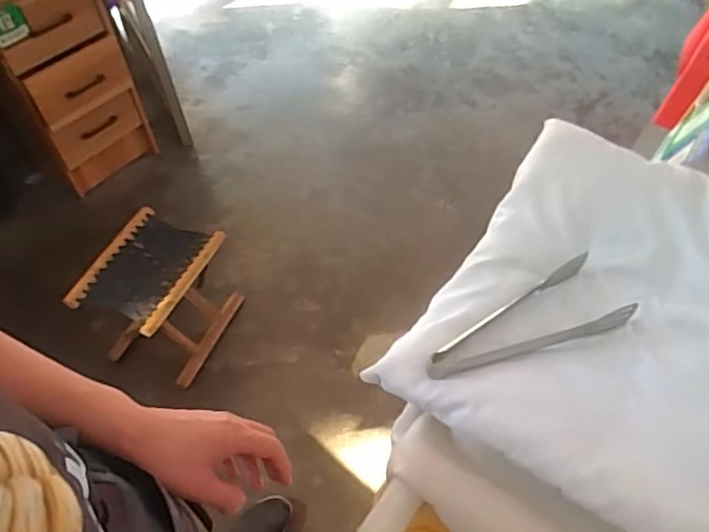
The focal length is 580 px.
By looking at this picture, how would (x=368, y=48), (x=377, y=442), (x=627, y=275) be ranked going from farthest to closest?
(x=368, y=48)
(x=377, y=442)
(x=627, y=275)

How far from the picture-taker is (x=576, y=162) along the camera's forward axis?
0.71m

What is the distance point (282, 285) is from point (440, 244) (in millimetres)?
528

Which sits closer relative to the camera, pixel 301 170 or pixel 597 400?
pixel 597 400

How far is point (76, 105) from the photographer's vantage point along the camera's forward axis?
72.94 inches

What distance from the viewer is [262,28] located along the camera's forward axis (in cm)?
274.4

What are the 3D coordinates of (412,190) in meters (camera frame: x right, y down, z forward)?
(0.210, -0.269, 2.062)

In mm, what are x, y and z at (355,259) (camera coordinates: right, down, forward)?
(5, -21, 1908)

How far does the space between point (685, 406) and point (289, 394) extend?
1.21 meters

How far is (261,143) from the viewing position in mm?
2297

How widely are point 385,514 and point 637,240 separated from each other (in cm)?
41.6

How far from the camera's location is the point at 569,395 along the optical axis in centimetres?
55.5

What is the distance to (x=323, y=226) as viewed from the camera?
202.1 cm

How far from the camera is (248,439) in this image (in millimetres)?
551

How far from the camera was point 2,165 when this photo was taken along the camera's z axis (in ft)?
6.50

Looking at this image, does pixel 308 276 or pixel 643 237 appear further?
pixel 308 276

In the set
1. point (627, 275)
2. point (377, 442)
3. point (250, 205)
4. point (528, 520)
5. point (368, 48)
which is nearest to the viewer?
point (528, 520)

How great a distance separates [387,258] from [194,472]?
140.0cm

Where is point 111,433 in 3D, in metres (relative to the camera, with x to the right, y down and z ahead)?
(-0.199, 0.138, 0.496)

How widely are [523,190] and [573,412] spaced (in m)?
0.29

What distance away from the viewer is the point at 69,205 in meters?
2.10

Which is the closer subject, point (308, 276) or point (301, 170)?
point (308, 276)

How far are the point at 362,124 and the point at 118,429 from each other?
195.9 centimetres
